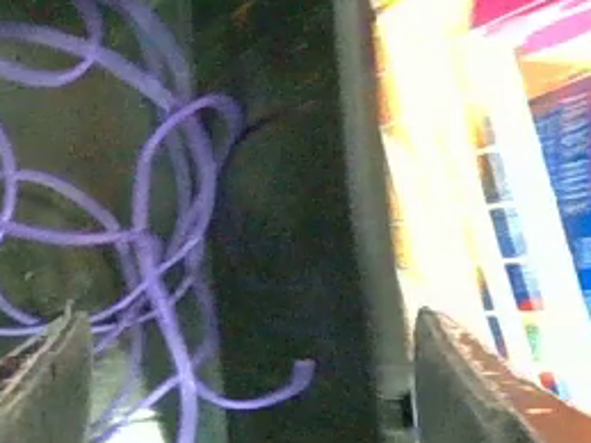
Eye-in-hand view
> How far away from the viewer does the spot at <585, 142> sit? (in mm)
237 mm
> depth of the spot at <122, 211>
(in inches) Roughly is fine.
9 in
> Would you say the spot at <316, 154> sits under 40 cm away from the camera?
Yes
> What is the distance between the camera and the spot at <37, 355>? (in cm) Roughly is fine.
12 cm
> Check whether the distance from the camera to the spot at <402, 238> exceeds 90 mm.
Yes
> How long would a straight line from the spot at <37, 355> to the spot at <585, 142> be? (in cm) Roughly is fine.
17 cm
